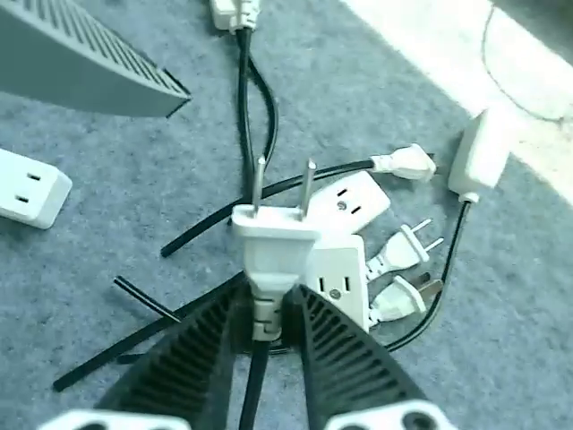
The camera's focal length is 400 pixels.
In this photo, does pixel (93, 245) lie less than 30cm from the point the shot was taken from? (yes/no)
Yes.
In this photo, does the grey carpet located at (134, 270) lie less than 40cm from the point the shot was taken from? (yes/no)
Yes.
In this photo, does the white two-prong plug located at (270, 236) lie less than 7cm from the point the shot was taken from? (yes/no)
No.
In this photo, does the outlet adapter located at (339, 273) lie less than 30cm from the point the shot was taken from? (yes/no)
Yes.
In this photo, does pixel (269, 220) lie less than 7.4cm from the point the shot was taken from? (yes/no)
No.
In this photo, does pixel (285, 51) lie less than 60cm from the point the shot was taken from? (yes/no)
Yes.
